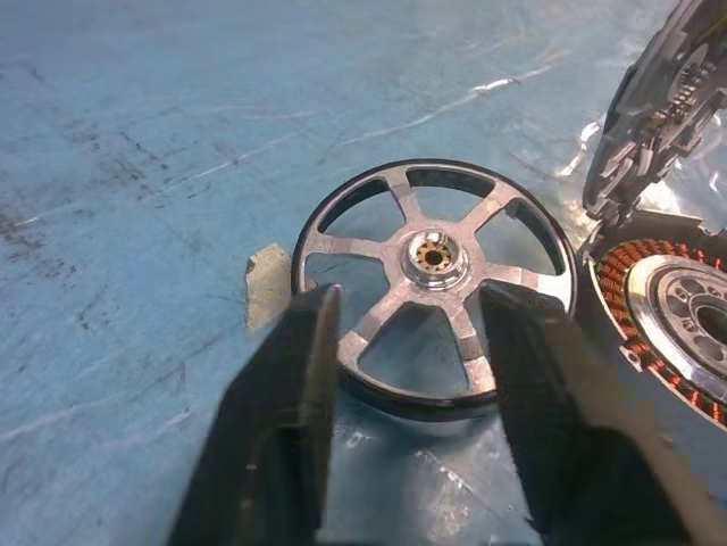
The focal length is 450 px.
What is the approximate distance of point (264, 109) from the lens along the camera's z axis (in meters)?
0.214

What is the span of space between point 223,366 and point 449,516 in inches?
2.86

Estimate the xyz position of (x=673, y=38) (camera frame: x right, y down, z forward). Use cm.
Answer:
(6.8, -5.2, 9.7)

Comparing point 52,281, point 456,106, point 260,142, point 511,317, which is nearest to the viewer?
point 511,317

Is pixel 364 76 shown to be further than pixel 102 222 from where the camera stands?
Yes

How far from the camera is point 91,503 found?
0.101 m

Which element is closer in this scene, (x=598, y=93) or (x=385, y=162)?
(x=385, y=162)

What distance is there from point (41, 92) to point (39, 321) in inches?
4.80

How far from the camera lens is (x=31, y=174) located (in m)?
0.160

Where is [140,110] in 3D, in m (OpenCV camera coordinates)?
(-0.099, -0.072, 0.195)

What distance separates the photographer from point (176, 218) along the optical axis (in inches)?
6.28

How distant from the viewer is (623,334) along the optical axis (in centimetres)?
11.9

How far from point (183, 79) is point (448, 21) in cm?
22.1

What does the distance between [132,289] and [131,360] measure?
0.98 inches

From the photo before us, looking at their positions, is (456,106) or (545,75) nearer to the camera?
(456,106)

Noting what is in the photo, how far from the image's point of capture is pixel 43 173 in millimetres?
162

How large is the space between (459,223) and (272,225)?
2.67 inches

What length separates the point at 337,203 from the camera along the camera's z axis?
0.161m

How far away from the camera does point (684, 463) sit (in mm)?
62

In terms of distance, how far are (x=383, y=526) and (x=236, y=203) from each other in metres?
0.120

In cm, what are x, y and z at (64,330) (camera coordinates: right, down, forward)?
(-8.5, 1.6, 12.5)

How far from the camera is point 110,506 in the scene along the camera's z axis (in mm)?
101

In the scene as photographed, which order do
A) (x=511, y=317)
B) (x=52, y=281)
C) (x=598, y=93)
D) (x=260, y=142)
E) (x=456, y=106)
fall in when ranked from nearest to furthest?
(x=511, y=317) < (x=52, y=281) < (x=260, y=142) < (x=456, y=106) < (x=598, y=93)
